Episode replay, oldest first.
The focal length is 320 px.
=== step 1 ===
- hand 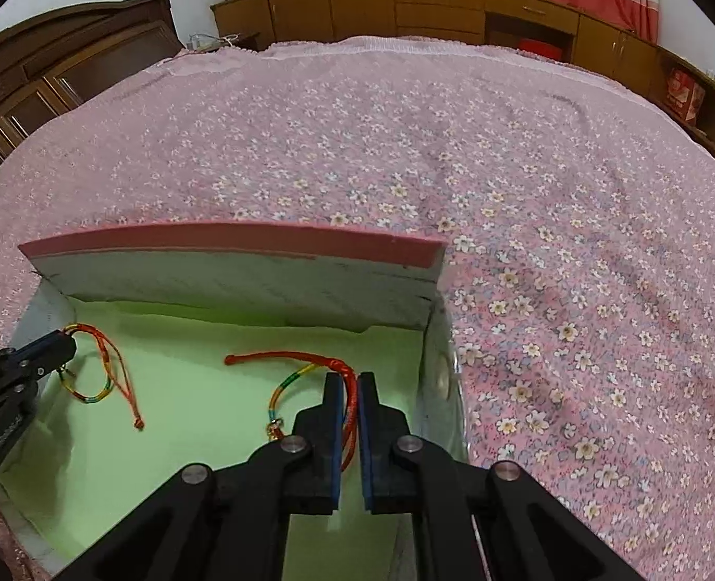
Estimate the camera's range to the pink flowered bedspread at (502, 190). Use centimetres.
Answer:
19.9 cm
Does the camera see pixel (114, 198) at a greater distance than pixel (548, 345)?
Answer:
Yes
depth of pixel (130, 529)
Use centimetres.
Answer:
3.7 cm
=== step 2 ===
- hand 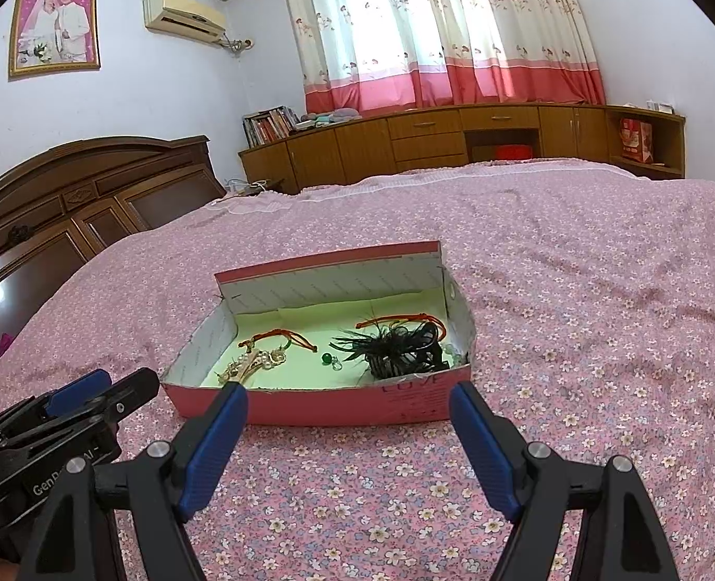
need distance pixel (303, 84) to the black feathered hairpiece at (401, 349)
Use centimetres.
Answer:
269.4 cm
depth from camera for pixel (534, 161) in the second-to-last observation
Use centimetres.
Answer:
21.1 cm
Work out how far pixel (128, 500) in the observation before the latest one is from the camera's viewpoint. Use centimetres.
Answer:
10.9 cm
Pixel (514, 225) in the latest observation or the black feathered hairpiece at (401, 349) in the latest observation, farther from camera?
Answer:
Pixel (514, 225) in the latest observation
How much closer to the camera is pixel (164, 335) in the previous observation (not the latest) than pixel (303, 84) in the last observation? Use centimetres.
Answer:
206.3 cm
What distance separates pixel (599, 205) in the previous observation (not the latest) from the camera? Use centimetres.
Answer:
18.4 cm
